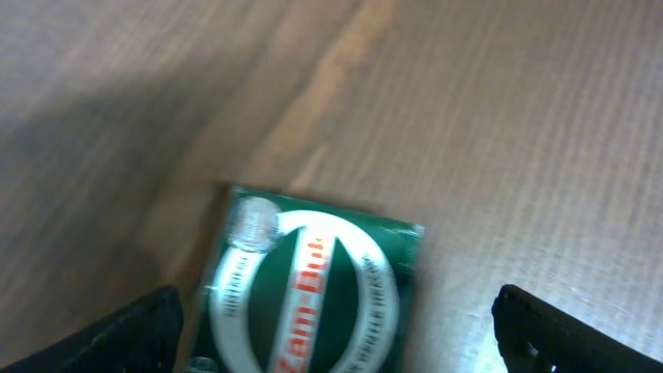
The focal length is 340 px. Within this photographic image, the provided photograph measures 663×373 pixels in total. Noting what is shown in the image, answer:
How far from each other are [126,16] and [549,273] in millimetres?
221

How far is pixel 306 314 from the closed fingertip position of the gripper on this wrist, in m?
0.011

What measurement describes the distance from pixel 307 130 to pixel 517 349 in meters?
0.106

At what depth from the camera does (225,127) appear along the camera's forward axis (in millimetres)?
146

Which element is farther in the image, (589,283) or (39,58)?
(39,58)

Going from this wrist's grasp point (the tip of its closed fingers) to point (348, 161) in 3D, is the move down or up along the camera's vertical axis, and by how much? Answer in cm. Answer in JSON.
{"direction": "up", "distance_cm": 4.5}

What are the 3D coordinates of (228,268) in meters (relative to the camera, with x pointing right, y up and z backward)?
(-0.034, -0.026, -0.107)

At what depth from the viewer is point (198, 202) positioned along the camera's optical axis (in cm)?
13.7

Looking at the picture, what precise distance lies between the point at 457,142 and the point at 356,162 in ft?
0.142

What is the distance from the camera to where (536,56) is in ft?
0.500

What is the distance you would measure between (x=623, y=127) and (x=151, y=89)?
207 mm

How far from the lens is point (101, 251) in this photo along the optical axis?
132mm

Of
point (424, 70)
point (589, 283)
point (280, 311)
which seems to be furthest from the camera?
point (424, 70)

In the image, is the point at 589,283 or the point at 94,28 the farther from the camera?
the point at 94,28

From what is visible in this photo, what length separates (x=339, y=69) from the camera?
15.2cm

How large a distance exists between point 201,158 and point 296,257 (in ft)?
0.218

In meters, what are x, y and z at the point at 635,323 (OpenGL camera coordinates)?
(0.110, -0.050, -0.121)

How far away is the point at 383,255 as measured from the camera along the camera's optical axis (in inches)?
4.19

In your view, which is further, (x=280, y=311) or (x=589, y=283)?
(x=589, y=283)

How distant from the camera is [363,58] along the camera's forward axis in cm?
15.4

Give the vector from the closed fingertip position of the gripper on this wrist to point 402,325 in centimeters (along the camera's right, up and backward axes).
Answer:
(2.2, -0.8, -0.6)

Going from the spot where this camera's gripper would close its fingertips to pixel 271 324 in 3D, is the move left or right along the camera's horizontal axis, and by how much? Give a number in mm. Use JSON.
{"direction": "left", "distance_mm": 18}

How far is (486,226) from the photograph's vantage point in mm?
132

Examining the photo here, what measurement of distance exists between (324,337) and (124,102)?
13.3 cm

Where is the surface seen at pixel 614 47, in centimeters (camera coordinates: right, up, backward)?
(12.9, 6.4, -15.3)

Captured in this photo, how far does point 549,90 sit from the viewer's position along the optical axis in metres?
0.148

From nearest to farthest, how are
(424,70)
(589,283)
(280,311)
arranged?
1. (280,311)
2. (589,283)
3. (424,70)
